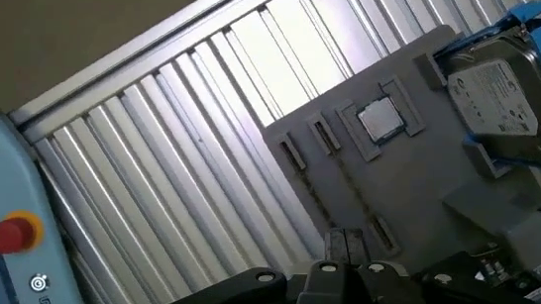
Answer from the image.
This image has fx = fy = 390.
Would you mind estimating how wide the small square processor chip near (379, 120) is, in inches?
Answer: 1.3
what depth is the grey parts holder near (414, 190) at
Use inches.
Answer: 14.6
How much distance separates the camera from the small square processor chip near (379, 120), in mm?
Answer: 357
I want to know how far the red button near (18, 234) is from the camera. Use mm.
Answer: 327
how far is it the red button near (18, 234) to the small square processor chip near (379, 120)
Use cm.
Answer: 32.6
